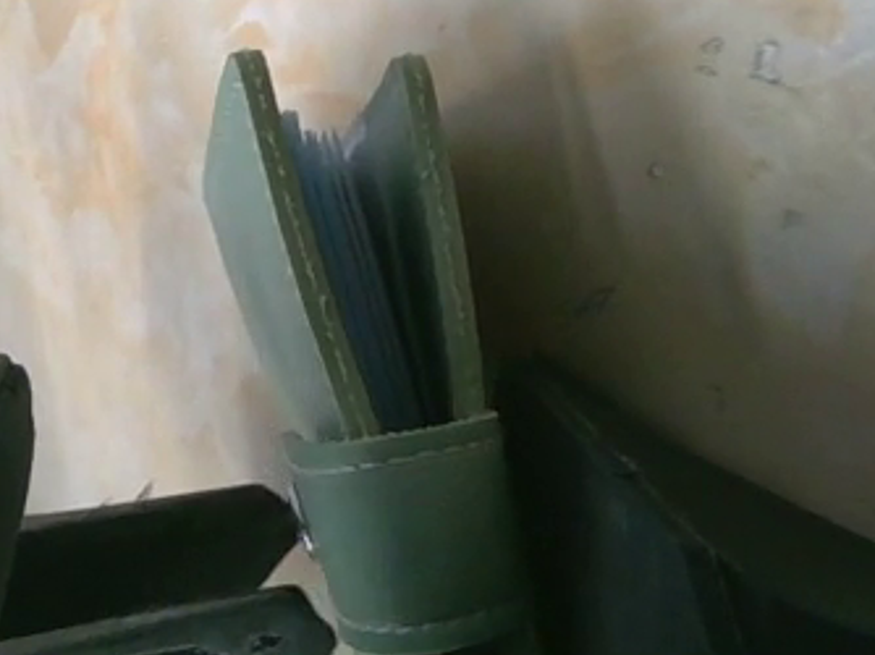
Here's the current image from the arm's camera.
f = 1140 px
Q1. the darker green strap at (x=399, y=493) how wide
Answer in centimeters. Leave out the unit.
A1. 2.2

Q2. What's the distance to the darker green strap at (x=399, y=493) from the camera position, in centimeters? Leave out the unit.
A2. 12.1

